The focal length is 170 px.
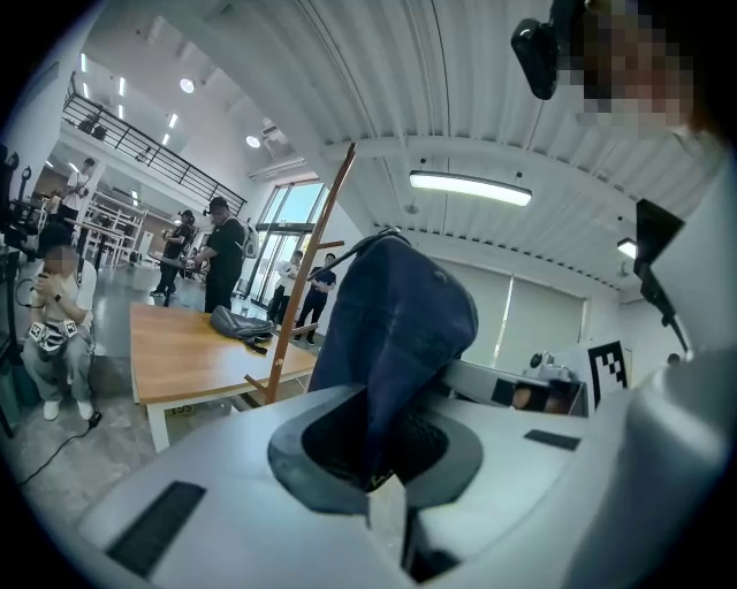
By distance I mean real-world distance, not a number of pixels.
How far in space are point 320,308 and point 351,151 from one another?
281.5cm

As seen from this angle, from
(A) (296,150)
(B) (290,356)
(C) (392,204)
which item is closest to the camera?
(B) (290,356)

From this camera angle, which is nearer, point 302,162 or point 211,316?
point 211,316

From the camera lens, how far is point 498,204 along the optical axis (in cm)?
174.2

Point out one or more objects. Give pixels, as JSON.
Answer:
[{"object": "fabric", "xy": [392, 346]}]

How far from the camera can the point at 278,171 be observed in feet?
16.612

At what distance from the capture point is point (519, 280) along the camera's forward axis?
103.42 inches

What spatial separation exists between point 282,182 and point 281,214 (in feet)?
5.025

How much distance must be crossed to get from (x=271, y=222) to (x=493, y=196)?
238.04 inches

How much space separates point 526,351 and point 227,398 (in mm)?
4348

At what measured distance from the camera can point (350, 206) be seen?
2610 mm

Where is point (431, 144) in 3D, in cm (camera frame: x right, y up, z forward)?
(58.0, 140.6, 124.4)

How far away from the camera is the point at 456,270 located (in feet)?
9.974

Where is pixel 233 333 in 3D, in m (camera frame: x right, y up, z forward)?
(-0.836, -0.226, 0.909)

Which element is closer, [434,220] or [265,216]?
[434,220]

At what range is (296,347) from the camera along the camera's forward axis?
3.976 feet

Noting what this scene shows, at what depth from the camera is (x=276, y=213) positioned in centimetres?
511.2

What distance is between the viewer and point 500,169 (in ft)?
4.147
